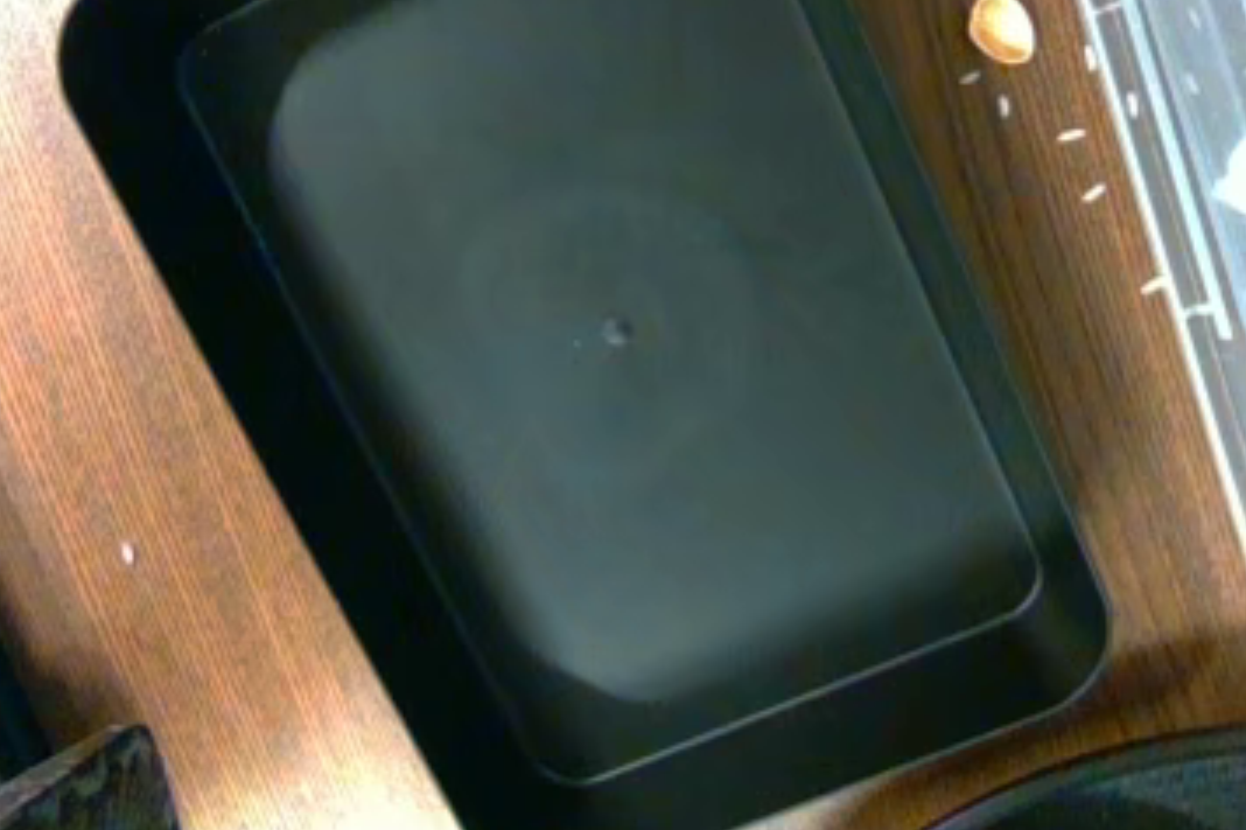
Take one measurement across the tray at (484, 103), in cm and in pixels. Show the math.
Actual span ≈ 19.4 cm
Edge pixels: (261, 455), (921, 173)
Span in the image = √((921 - 261)² + (455 - 173)²) = 718 px
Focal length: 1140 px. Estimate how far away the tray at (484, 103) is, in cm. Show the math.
Distance from the camera = focal length · actual span / span in the image = 1140 · 19.4 / 718 = 30.8 cm
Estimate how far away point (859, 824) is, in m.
0.35
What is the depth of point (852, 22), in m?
0.28
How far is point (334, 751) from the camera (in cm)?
35.9
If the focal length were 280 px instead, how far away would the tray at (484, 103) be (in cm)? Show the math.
Distance from the camera = focal length · actual span / span in the image = 280 · 19.4 / 718 = 7.6 cm
